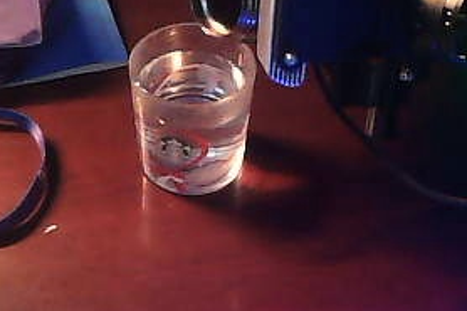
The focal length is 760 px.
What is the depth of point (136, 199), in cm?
51.4
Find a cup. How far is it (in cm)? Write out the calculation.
Position in the image: (192, 73)
Opposite edges: (192, 24), (192, 194)
Size in the image = 194 − 24 = 170 px
True size ≈ 11.2 cm
Depth = focal length × true size ÷ size in the image = 760 × 11.2 ÷ 170 = 50.1 cm
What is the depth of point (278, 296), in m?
0.47
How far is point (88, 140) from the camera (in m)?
0.55
